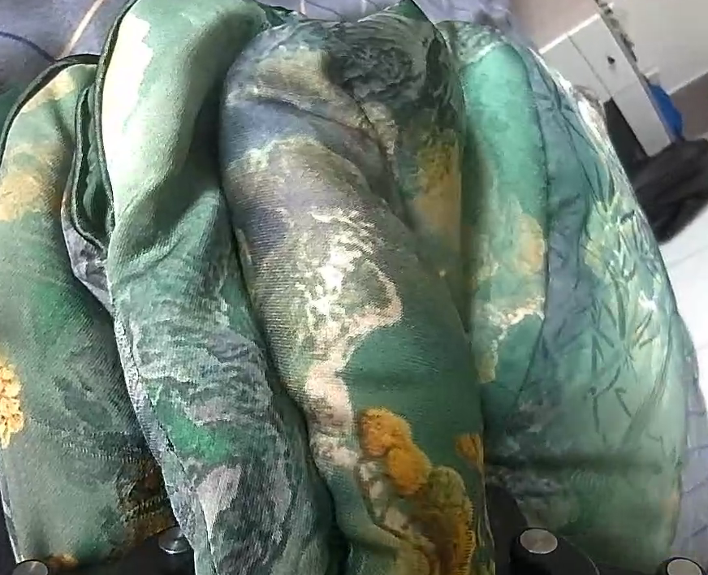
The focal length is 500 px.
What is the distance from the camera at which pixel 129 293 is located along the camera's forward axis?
0.071m

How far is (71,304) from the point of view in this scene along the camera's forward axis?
0.081m

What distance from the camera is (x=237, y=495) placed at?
63mm

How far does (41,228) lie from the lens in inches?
3.21

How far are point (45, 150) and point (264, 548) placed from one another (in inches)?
3.36

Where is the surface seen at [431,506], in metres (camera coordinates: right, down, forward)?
(0.011, 0.031, 0.066)

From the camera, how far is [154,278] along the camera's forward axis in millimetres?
72

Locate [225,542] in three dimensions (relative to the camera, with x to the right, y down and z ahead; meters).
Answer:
(-0.018, 0.035, 0.061)

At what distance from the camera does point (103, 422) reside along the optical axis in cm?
7.8

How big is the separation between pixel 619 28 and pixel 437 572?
2372mm

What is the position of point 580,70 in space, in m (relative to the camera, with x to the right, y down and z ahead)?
(0.781, -0.760, 1.490)

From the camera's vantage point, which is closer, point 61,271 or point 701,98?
point 61,271

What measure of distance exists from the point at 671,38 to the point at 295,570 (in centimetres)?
256.3

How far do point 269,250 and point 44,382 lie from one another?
0.047 m

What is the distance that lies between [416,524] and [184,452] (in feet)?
0.113

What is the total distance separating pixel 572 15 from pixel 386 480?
1.762 metres

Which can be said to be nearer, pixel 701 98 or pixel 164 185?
pixel 164 185

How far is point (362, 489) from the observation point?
66 millimetres

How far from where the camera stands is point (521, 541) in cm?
7.3

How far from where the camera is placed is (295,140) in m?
0.084
